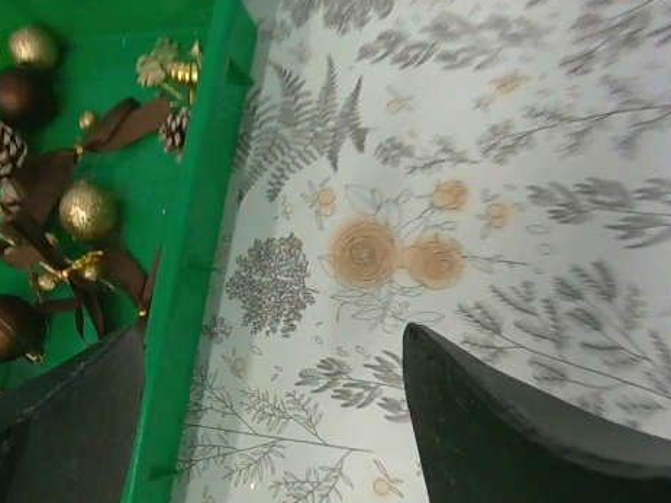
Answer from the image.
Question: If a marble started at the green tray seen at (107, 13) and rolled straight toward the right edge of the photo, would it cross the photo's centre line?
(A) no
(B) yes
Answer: (B) yes

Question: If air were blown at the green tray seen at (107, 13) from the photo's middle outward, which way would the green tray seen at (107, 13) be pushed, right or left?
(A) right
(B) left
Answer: (B) left

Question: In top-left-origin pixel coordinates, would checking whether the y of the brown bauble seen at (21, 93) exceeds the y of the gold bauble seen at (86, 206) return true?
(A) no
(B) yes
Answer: (A) no

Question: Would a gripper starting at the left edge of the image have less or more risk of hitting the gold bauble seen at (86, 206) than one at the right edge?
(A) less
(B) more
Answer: (B) more

